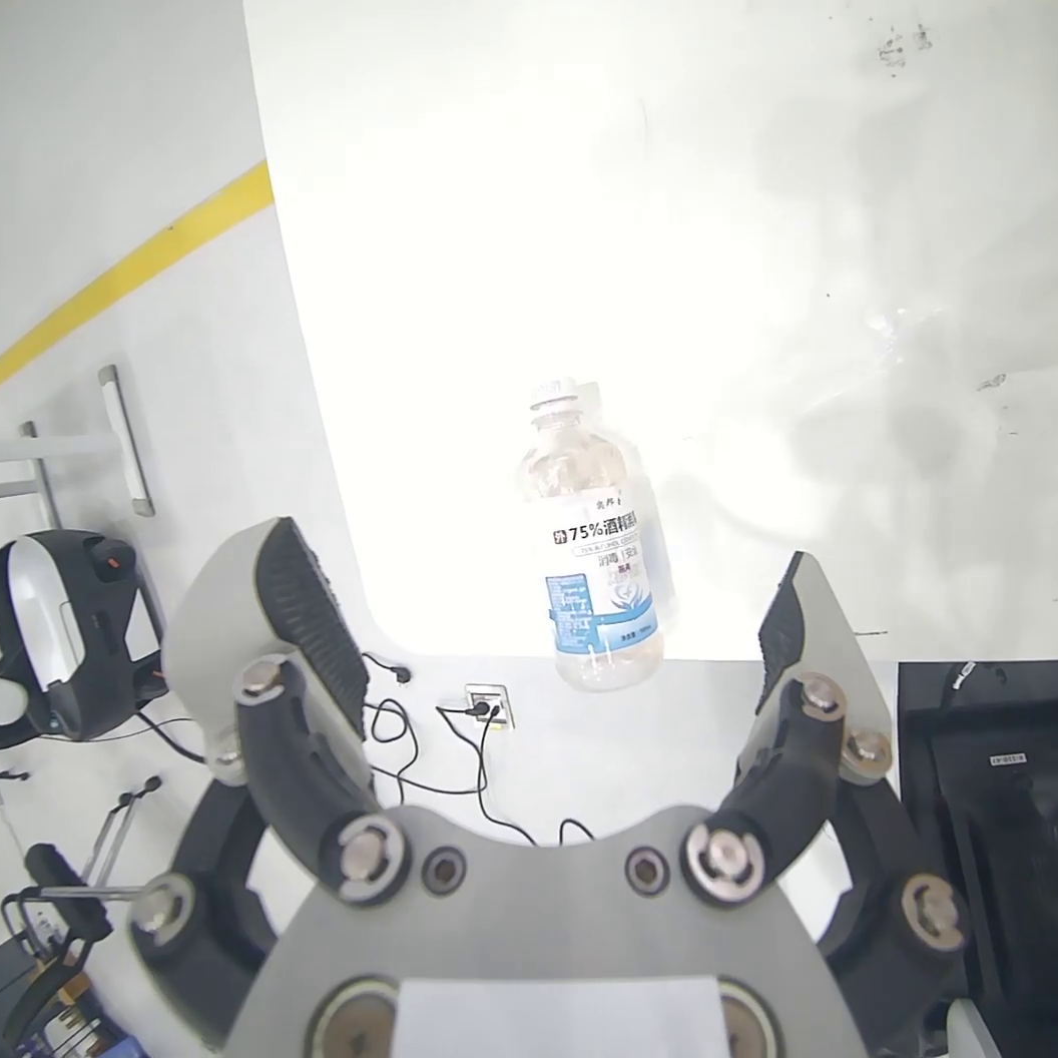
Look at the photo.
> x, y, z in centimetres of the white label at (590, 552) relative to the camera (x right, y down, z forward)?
(2.0, 1.0, 25.0)
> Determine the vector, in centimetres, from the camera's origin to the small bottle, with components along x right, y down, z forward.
(1.1, -3.2, 26.4)
